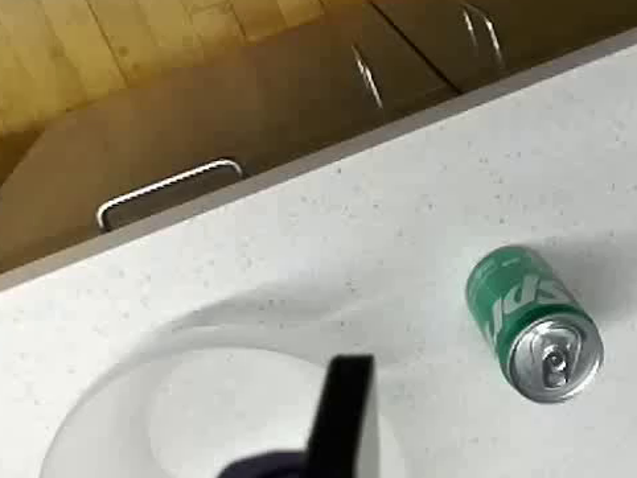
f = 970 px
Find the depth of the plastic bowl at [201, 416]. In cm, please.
Roughly 60.1 centimetres.

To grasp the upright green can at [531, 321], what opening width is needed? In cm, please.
Roughly 5.6 centimetres.

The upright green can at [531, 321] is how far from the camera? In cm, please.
Roughly 50.9 centimetres.

